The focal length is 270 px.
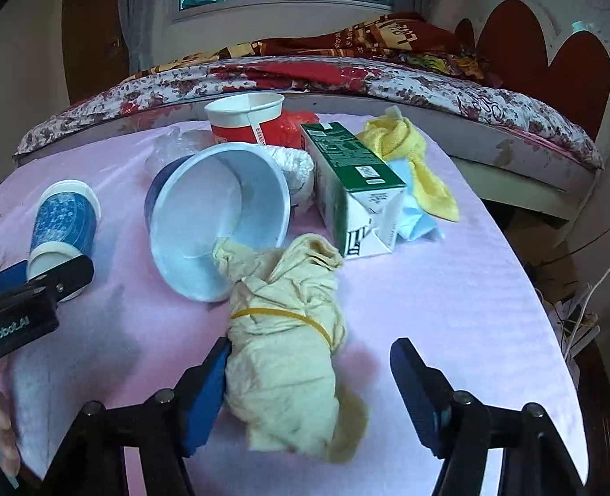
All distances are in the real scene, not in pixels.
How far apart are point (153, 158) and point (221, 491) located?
0.264 meters

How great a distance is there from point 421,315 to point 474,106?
0.545 meters

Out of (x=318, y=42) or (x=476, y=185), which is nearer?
(x=476, y=185)

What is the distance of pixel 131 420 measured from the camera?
0.058 meters

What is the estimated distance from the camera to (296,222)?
206 mm

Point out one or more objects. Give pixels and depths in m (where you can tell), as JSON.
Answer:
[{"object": "yellow rubber band", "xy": [258, 311]}, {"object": "red paper cup", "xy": [245, 120], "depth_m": 0.194}, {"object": "blue bowl-shaped cup", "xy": [217, 222], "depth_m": 0.172}, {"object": "yellow cloth", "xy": [416, 160], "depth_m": 0.230}, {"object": "green-and-white carton", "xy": [354, 186], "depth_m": 0.141}]

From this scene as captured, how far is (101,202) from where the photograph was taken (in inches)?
9.79

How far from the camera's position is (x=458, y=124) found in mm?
469

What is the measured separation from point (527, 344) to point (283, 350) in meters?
0.150

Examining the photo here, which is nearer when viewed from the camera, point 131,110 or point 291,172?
point 291,172

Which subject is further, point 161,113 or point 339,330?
point 161,113

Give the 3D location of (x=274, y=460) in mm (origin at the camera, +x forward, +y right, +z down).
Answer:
(88, -14, 89)

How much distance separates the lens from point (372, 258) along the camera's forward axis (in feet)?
0.577

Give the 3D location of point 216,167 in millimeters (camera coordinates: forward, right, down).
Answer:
(150, -52, -48)

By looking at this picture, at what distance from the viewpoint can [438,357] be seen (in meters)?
0.122

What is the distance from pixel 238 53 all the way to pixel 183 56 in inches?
34.80

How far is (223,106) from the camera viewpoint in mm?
224

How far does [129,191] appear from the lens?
0.260 m
